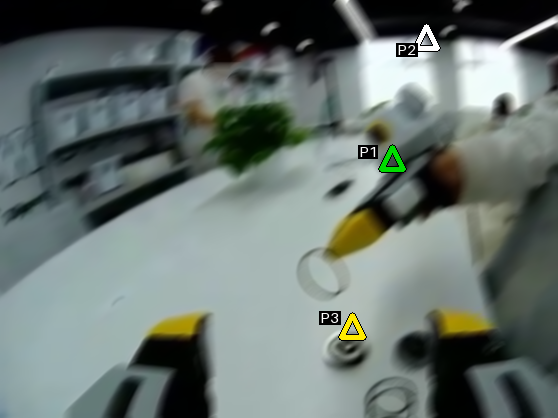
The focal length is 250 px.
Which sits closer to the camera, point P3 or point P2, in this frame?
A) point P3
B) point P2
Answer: A
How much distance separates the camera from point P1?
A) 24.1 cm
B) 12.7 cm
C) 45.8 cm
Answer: A
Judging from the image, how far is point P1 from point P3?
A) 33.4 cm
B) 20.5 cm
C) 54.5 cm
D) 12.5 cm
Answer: B
